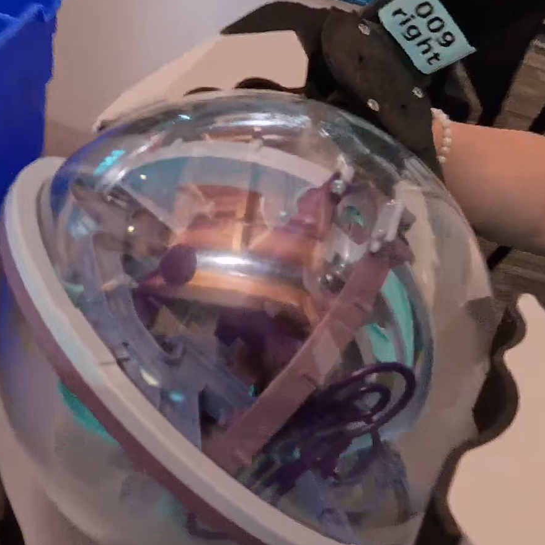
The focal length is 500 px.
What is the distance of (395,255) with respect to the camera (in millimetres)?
126

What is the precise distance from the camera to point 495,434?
85mm

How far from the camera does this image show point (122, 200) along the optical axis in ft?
0.388

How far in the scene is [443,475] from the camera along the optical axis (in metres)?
0.076

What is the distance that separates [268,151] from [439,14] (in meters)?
0.152

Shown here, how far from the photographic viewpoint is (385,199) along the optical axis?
133 millimetres

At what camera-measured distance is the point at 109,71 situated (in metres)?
0.429

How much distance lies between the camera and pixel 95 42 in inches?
17.87

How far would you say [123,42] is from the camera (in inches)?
18.46

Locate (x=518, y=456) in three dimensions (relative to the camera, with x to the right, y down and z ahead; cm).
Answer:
(3.8, 2.9, 8.0)

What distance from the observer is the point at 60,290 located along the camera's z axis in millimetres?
97

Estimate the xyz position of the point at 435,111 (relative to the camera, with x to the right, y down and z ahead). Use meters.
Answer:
(0.102, -0.100, 0.346)

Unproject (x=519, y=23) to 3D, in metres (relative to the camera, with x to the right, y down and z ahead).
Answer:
(0.098, -0.098, 0.226)

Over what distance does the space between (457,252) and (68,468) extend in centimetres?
11.0
